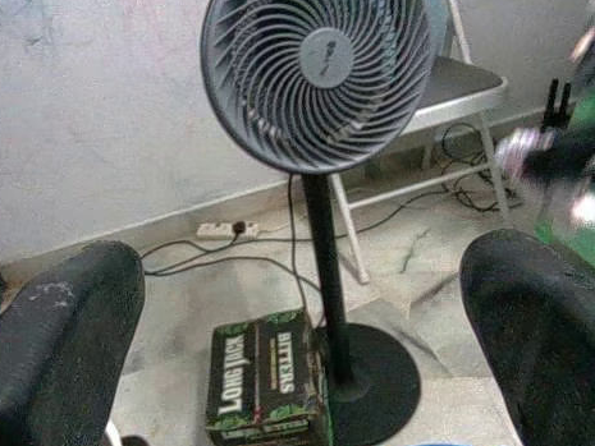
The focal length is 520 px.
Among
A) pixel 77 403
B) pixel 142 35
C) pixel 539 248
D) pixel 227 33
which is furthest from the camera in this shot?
pixel 142 35

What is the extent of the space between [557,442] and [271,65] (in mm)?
531

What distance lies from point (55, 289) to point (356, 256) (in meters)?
1.179

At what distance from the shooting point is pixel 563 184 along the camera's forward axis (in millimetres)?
268

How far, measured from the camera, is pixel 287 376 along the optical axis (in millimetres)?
878

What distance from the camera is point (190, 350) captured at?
1.145 metres

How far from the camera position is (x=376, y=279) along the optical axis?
1.253 metres

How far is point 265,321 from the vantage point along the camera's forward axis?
38.59 inches

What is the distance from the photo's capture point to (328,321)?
3.024 ft

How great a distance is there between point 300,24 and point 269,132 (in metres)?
0.118

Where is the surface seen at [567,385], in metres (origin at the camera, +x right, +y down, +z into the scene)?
(0.036, 0.022, 0.070)

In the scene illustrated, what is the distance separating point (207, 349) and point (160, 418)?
18.5cm

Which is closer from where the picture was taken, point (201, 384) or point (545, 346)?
point (545, 346)

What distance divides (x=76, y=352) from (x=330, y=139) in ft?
1.822

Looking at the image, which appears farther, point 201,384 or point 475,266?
point 201,384

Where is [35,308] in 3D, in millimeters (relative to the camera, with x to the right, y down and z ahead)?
(-34, 11, 65)

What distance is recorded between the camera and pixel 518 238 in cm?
9.6

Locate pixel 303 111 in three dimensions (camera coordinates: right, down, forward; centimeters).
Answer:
(0.6, -12.5, 59.0)

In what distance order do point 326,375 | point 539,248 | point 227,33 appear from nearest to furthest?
1. point 539,248
2. point 227,33
3. point 326,375

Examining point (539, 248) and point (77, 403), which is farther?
point (539, 248)

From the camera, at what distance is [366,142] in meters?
0.614

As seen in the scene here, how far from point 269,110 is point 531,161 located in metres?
0.350

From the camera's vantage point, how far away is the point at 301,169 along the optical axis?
1.978ft
